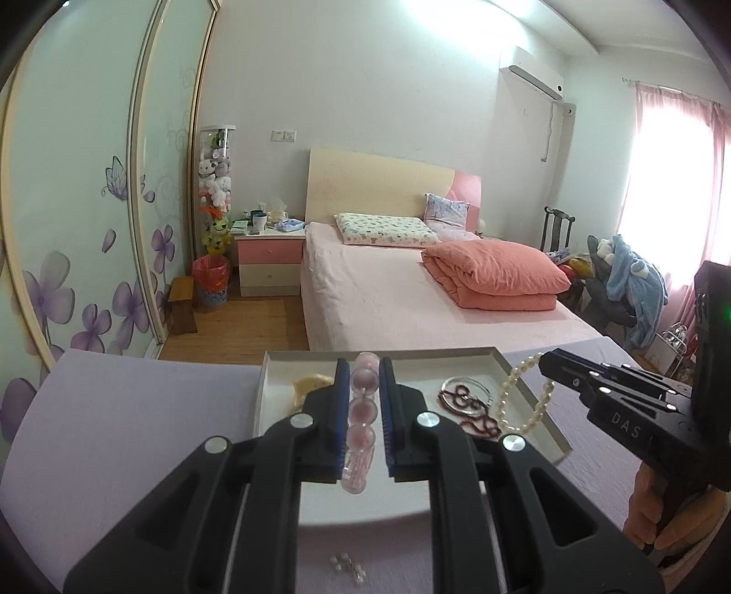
depth from camera for the pink beads at (363, 407)
Answer: 11.4 cm
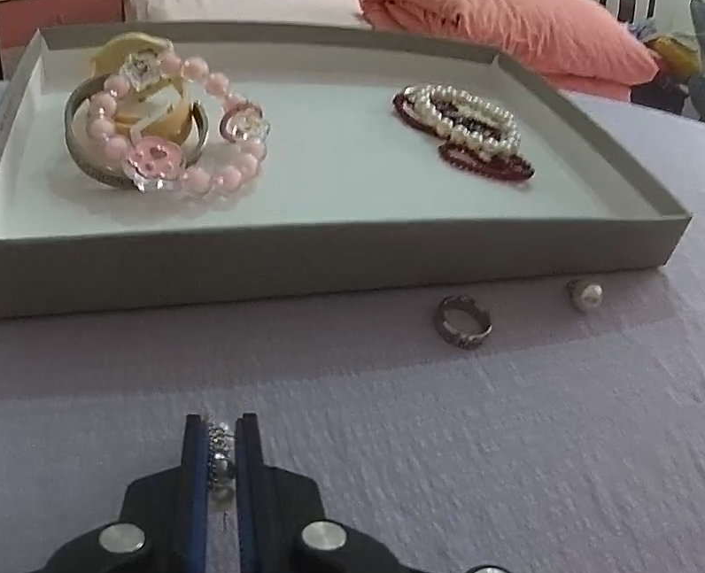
depth from camera for pixel (309, 510)
Answer: 8.9 cm
